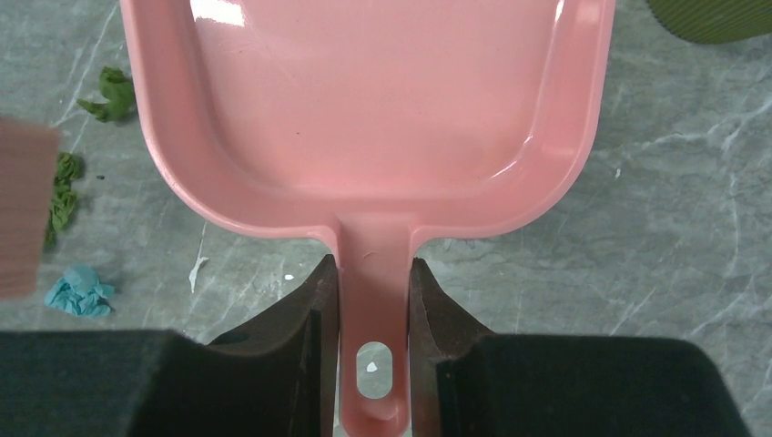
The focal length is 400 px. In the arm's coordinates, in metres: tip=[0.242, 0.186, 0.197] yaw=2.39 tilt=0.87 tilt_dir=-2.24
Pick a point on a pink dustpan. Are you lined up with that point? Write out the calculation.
Pink dustpan: at (373, 127)
Where the gripper would land if it went straight down: (377, 266)
Gap right in the image ≈ -0.001 m
Gap up in the image ≈ 0.051 m
Image right, in the arm's axes = (cos(yaw), sin(yaw)) = (cos(2.39), sin(2.39)) = (-0.731, 0.683)
Image up, in the arm's axes = (-sin(yaw), cos(yaw)) = (-0.683, -0.731)
Move = gap right · image right + gap up · image up = -0.001 · (-0.731, 0.683) + 0.051 · (-0.683, -0.731) = (-0.034, -0.038) m
Target = tip + move = (0.242, 0.186) + (-0.034, -0.038) = (0.208, 0.148) m
Distance to move = √((-0.034)² + (-0.038)²) = 0.051 m
Lined up (within 0.02 m)? 0.051 ≥ 0.02, so no
